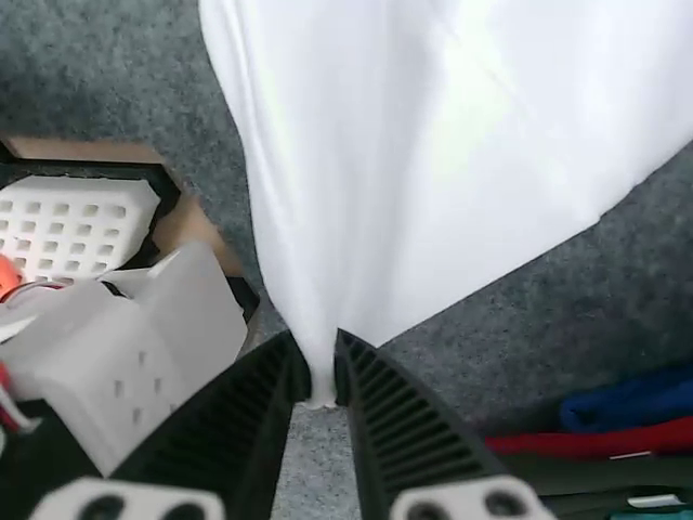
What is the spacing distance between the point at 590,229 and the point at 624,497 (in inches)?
3.53

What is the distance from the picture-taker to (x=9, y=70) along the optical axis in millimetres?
170

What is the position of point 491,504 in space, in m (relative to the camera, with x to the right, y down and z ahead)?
(0.020, 0.037, 0.074)

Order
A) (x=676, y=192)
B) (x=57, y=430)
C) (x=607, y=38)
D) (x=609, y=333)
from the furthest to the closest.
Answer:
(x=609, y=333)
(x=676, y=192)
(x=607, y=38)
(x=57, y=430)

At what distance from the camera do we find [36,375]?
0.309 feet

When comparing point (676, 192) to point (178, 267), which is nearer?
point (178, 267)

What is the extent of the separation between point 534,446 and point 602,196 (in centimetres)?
10.1

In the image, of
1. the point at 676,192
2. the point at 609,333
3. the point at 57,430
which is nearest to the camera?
the point at 57,430

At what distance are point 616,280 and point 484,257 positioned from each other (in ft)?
0.176

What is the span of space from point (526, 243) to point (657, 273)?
54 mm

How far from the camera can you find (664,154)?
15.6 centimetres

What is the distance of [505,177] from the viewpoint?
0.160 metres

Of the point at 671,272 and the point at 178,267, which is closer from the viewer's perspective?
the point at 178,267

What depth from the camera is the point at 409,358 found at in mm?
210

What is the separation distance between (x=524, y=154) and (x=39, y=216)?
0.170 m

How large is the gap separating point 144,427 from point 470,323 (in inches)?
5.09

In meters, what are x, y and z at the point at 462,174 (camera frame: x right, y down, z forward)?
(0.035, -0.028, 0.161)

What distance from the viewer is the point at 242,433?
0.301ft

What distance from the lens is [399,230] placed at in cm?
16.6

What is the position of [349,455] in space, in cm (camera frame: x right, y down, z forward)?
(-0.4, 9.6, 24.1)

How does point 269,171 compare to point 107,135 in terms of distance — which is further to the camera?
point 107,135

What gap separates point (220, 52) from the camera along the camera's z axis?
0.153 meters

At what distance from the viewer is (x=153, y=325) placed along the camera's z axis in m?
0.120
